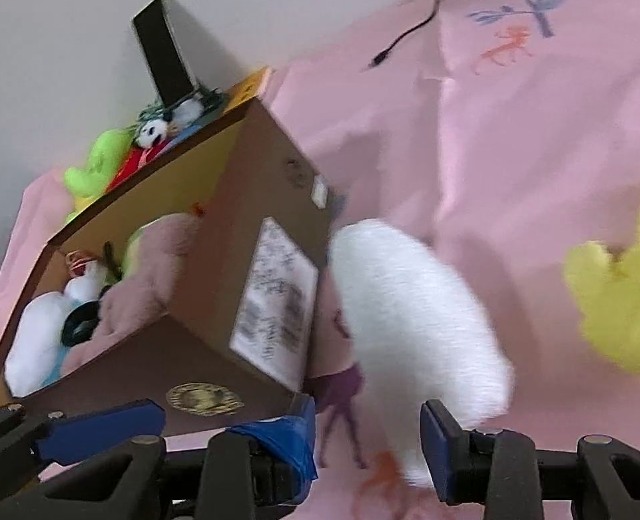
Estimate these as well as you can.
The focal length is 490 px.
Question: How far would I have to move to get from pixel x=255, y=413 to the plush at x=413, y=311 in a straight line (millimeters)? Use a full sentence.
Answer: A straight line from pixel x=255, y=413 to the plush at x=413, y=311 would be 136 mm long.

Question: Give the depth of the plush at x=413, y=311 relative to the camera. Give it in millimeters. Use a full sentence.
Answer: The distance from the camera to the plush at x=413, y=311 is 220 mm.

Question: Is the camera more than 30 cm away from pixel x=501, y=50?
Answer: Yes.

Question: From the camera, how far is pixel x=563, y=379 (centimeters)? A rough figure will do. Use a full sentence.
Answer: Measured from the camera, pixel x=563, y=379 is 21 cm away.

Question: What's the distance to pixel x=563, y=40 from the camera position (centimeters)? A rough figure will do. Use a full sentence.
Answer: Along the camera's viewing axis, pixel x=563, y=40 is 37 cm out.

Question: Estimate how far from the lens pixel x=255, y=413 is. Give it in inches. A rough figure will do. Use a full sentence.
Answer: In this image, the depth of pixel x=255, y=413 is roughly 12 in.

